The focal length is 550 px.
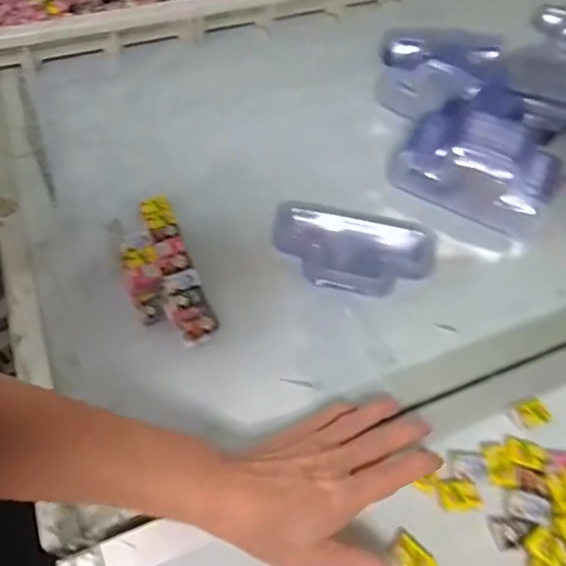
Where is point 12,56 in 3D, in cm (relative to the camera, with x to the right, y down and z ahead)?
(-32.1, -27.0, 59.7)

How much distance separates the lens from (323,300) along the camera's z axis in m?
0.48

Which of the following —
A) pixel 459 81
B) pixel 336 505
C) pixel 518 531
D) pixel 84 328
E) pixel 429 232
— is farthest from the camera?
pixel 459 81

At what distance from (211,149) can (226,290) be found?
6.94 inches

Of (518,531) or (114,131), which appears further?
(114,131)

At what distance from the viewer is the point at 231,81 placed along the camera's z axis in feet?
2.03

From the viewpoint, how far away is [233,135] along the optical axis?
22.85 inches

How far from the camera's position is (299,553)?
13.83 inches

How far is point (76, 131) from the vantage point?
0.59 meters

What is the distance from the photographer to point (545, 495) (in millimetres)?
419

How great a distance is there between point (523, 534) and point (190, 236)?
1.136 feet

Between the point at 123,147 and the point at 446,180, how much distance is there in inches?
13.17

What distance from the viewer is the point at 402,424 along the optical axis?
1.350ft

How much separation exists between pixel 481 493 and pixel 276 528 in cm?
16.0

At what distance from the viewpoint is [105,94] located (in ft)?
2.04

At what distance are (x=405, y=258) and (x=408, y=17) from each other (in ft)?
1.39

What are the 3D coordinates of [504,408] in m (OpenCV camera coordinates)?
(0.168, 0.093, 0.455)

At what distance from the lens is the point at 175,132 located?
1.897 feet

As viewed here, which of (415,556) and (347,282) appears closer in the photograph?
(415,556)

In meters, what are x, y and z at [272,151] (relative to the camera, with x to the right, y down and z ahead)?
(-0.012, -0.142, 0.573)

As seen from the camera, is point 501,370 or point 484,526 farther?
point 501,370

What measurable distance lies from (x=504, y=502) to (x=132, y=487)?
0.26 meters

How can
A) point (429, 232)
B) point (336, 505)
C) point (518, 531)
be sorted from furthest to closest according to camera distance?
point (429, 232)
point (518, 531)
point (336, 505)
